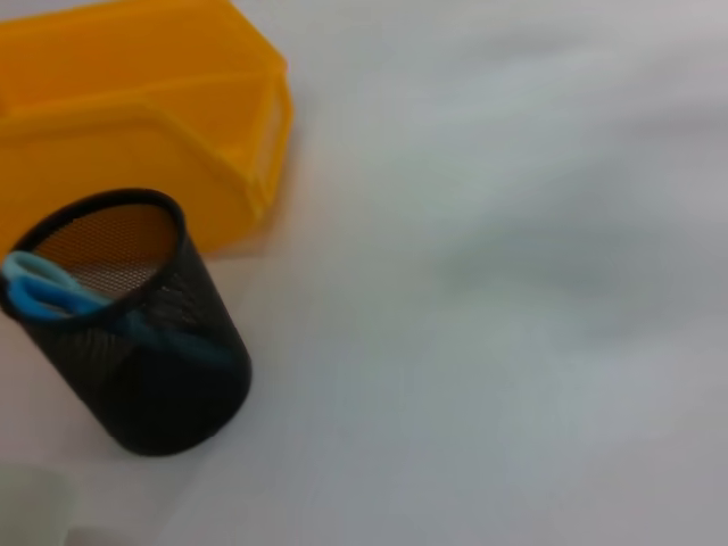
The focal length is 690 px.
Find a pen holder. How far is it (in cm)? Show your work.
Pixel: (157, 361)
Edge pixels: (53, 215), (228, 419)
Size in the image = √((228 - 53)² + (419 - 215)²) = 269 px
True size ≈ 12.4 cm
Depth = focal length × true size / size in the image = 690 × 12.4 / 269 = 31.8 cm
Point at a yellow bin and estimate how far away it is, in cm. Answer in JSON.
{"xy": [163, 110], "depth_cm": 35.2}
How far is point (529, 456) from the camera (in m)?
0.29
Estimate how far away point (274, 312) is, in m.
0.39
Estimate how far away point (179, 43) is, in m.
0.45
